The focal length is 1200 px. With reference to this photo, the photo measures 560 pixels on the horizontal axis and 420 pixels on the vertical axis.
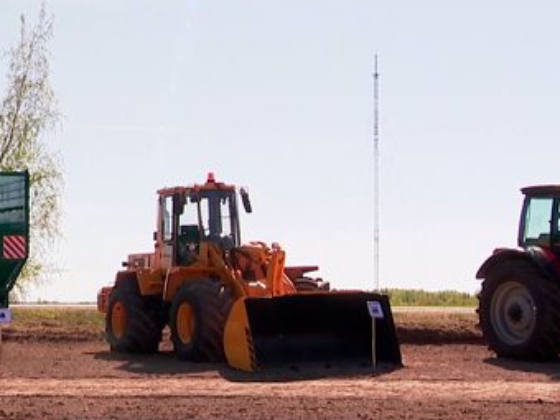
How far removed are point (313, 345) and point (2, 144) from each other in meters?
13.4

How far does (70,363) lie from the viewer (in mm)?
17892

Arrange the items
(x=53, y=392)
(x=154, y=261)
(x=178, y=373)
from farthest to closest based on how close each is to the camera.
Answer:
(x=154, y=261)
(x=178, y=373)
(x=53, y=392)

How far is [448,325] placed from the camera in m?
24.5

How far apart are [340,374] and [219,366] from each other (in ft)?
5.92

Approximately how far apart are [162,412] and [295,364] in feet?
15.3

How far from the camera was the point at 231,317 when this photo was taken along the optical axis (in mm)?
16333

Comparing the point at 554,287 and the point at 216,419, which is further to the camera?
the point at 554,287

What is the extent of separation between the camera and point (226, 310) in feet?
55.7

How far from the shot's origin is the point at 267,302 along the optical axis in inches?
647

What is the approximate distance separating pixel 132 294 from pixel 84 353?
142cm

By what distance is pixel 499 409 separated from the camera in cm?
1267

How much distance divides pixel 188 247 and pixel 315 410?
670cm

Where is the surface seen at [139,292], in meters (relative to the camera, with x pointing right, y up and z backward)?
(-2.29, -1.35, -19.53)

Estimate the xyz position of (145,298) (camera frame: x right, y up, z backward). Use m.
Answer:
(-2.18, -1.45, -19.45)

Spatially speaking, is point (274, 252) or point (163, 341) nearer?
point (274, 252)

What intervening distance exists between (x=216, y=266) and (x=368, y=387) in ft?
13.8

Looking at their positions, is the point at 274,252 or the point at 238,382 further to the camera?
the point at 274,252

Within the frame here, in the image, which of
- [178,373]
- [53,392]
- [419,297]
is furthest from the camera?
[419,297]

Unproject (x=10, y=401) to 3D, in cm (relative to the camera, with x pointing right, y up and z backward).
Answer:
(-292, -208, -1284)

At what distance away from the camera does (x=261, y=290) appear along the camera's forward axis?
17.4 meters

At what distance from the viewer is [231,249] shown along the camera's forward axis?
1810 cm

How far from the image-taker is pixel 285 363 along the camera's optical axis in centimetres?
1645
